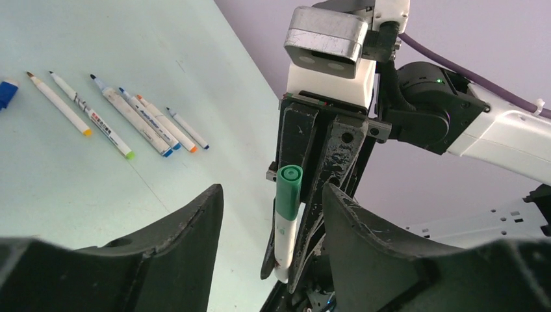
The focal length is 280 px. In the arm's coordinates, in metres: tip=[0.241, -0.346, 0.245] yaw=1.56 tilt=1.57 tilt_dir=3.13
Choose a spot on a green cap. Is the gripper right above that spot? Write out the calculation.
Green cap: pixel (290, 173)
Where the gripper would land: (106, 279)
Offset right in the picture ≈ -0.008 m, ignoring height (the point only appears right of the landing spot because of the viewpoint)
Offset up in the picture ≈ -0.004 m
Picture right, in the arm's axes = (cos(yaw), sin(yaw)) = (cos(1.56), sin(1.56)) = (0.011, 1.000)
Picture up, in the arm's axes = (-sin(yaw), cos(yaw)) = (-1.000, 0.011)
Move = offset right × picture right + offset up × picture up = -0.008 × (0.011, 1.000) + (-0.004) × (-1.000, 0.011) = (0.004, -0.008) m
Goal = tip + move = (0.241, -0.346) + (0.004, -0.008) = (0.245, -0.354) m
Distance to move = √(0.004² + (-0.008)²) = 0.009 m
Lined up (within 0.02 m)? 0.009 < 0.02, so yes
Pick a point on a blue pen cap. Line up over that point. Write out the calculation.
Blue pen cap: pixel (8, 84)
Where the gripper would land: (106, 279)
Offset right in the picture ≈ -0.157 m
Offset up in the picture ≈ 0.152 m
Picture right, in the arm's axes = (cos(yaw), sin(yaw)) = (cos(1.56), sin(1.56)) = (0.011, 1.000)
Picture up, in the arm's axes = (-sin(yaw), cos(yaw)) = (-1.000, 0.011)
Move = offset right × picture right + offset up × picture up = -0.157 × (0.011, 1.000) + 0.152 × (-1.000, 0.011) = (-0.154, -0.155) m
Goal = tip + move = (0.241, -0.346) + (-0.154, -0.155) = (0.087, -0.501) m
Distance to move = √((-0.154)² + (-0.155)²) = 0.218 m
Lined up already (within 0.02 m)? 0.218 ≥ 0.02, so no
